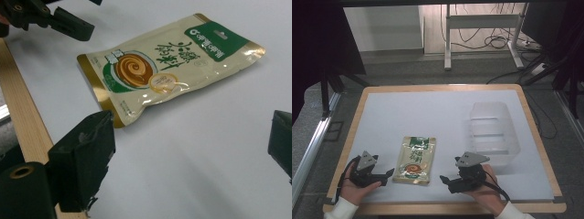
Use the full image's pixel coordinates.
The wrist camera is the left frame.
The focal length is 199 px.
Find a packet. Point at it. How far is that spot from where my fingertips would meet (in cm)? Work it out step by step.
Where the fingertips would meet: pixel (190, 125), depth ~ 11.2 cm
Packet: pixel (164, 64), depth ~ 21.8 cm
Forward = object depth - fingertip depth = 21.8 - 11.2 = 10.6 cm
Right of the fingertips ~ -2.0 cm
Down from the fingertips ~ -5.9 cm
Distance = sqrt(forward**2 + right**2 + down**2) = sqrt(10.6**2 + (-2.0)**2 + (-5.9)**2) = 12.3 cm
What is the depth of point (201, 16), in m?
0.28
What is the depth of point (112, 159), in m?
0.17
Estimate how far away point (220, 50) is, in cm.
23.4
